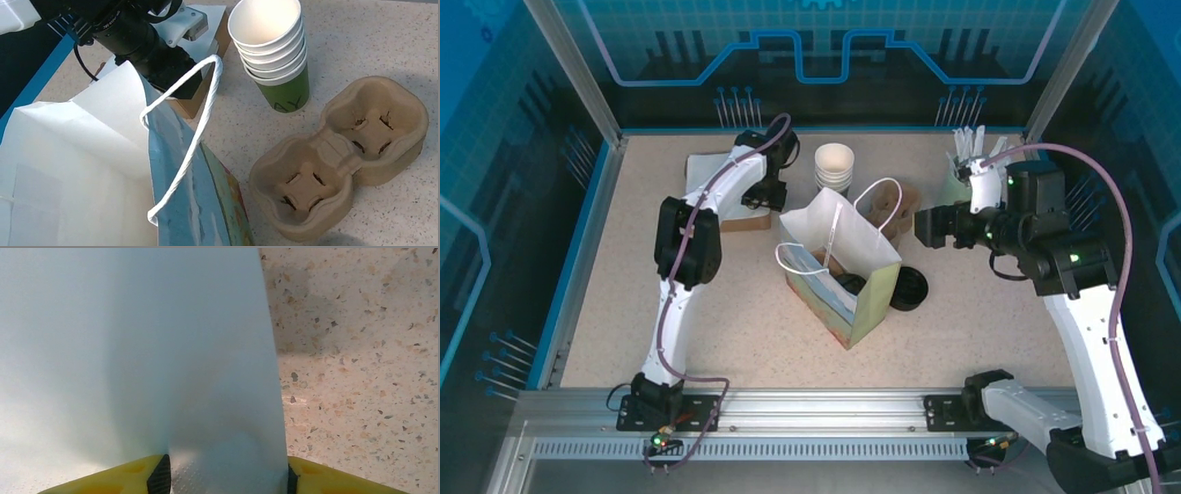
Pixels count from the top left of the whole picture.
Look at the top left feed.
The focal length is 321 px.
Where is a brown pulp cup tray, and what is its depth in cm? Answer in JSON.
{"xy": [343, 155], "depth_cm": 35.0}
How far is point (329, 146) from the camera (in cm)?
35.9
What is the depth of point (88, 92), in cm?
24.9
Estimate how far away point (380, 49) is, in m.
0.516
